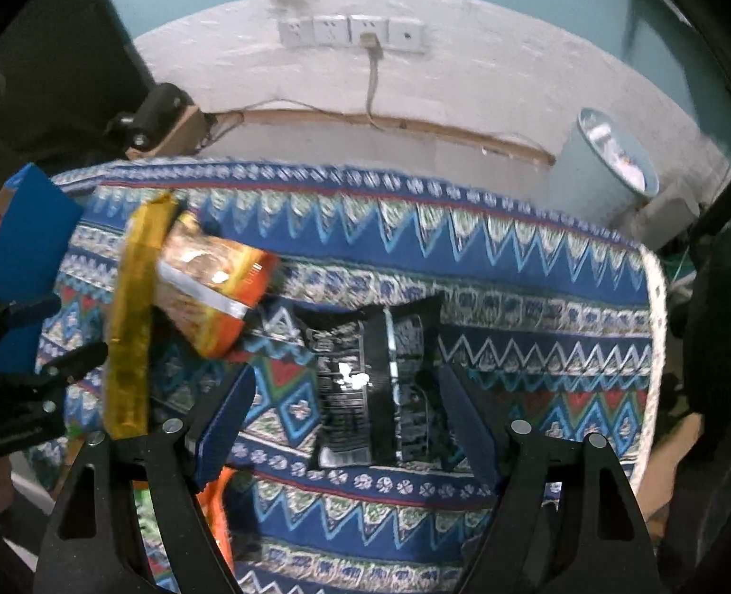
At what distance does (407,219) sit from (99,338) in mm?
280

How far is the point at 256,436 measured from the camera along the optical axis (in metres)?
0.172

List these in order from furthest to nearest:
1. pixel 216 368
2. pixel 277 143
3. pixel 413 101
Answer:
pixel 277 143 → pixel 413 101 → pixel 216 368

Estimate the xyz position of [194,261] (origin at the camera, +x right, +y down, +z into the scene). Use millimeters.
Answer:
(-109, -22, 164)

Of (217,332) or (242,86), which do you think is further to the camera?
(242,86)

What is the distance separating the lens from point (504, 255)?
0.604 feet

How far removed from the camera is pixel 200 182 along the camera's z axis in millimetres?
207

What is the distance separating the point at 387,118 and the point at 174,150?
24.66 inches

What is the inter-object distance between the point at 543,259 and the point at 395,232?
11.0 cm

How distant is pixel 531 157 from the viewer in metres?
0.676

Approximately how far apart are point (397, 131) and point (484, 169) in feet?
0.843

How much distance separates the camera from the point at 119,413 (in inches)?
5.40

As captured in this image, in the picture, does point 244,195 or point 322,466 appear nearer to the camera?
point 322,466

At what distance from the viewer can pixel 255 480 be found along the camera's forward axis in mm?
162

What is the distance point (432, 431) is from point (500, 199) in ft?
0.544

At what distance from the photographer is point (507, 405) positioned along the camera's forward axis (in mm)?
170

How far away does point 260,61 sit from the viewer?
1.777 ft

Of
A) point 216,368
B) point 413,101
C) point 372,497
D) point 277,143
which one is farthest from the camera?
point 277,143

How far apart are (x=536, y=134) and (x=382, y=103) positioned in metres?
0.427

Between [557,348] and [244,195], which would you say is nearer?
[557,348]

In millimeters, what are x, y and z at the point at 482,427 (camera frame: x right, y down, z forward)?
(34, 38, 74)

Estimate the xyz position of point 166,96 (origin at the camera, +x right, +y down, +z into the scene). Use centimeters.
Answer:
(-58.6, -60.4, 57.0)

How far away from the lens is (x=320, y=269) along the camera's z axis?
0.197 metres
